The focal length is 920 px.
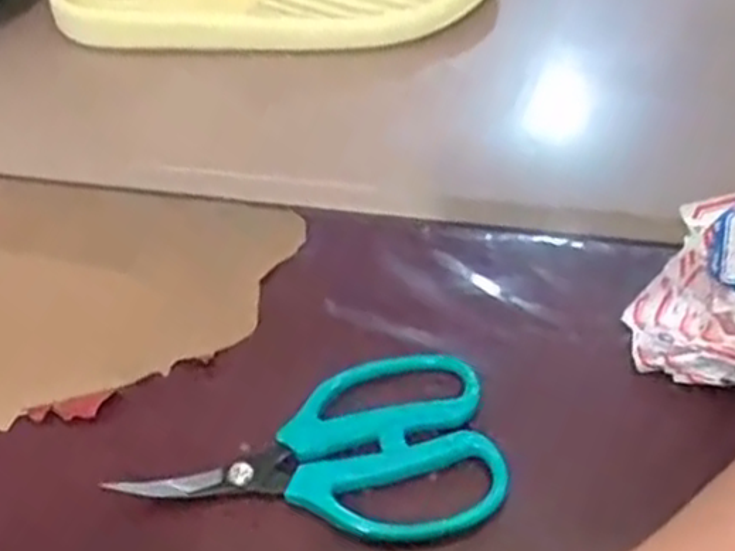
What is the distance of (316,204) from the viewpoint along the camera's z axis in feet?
1.549

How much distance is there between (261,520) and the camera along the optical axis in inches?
14.41

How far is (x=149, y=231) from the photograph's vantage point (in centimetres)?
46.8

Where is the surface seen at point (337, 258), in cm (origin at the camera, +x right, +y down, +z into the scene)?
(-1.4, -0.8, 44.3)

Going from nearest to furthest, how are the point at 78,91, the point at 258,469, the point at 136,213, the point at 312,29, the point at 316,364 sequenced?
1. the point at 258,469
2. the point at 316,364
3. the point at 136,213
4. the point at 312,29
5. the point at 78,91

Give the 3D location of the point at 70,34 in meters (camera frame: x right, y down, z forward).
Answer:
(-0.178, -0.144, 0.566)

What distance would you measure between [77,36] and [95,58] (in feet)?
0.053

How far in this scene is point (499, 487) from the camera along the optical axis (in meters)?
0.352

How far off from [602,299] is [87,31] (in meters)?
0.344

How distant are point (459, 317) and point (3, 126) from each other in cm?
34.8

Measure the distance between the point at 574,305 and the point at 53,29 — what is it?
0.358 metres

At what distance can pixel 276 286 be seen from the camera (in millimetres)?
440

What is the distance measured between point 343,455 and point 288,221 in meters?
0.135

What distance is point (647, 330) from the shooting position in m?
0.400

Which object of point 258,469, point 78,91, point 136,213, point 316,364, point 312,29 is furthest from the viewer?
point 78,91

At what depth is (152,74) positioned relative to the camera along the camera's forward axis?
57.1cm

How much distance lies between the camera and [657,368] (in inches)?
15.21

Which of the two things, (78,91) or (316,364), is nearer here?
(316,364)

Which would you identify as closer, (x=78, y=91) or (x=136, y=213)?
(x=136, y=213)

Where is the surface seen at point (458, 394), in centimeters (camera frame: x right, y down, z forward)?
(3.8, 5.0, 38.6)

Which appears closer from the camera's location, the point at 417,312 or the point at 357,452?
the point at 357,452

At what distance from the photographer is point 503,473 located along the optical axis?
35.7 centimetres

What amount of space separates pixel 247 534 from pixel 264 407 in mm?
57
